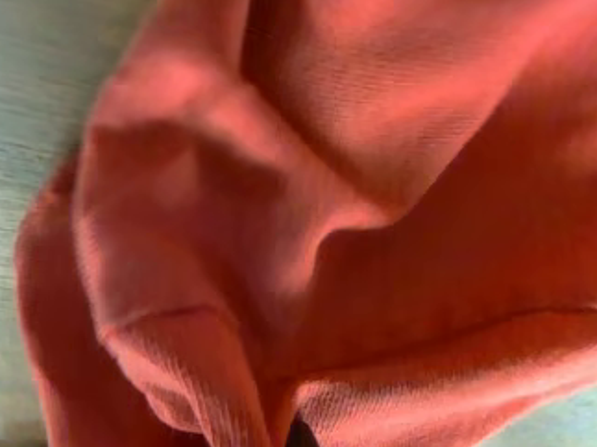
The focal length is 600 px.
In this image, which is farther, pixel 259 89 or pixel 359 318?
pixel 359 318

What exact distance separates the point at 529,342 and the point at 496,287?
0.064 ft

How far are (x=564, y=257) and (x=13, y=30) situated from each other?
15.0cm

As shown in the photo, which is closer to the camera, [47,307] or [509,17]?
[509,17]

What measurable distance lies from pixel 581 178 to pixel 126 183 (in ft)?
0.377

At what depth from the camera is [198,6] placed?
11.9 cm

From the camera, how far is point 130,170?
0.446 ft

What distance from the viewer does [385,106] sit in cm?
13.4

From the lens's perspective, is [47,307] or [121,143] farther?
[47,307]

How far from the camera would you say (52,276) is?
0.527ft

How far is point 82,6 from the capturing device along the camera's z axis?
124 mm

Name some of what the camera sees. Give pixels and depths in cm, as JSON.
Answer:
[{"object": "fabric", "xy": [426, 185], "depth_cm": 15.1}]

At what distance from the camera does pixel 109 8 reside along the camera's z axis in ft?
0.409

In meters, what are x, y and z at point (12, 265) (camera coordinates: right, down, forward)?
(-0.088, 0.013, 0.180)

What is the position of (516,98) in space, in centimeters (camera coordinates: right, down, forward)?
(5.1, -2.9, 14.5)

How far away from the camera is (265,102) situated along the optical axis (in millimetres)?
133

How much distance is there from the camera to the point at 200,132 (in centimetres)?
13.6

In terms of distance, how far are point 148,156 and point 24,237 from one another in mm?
52
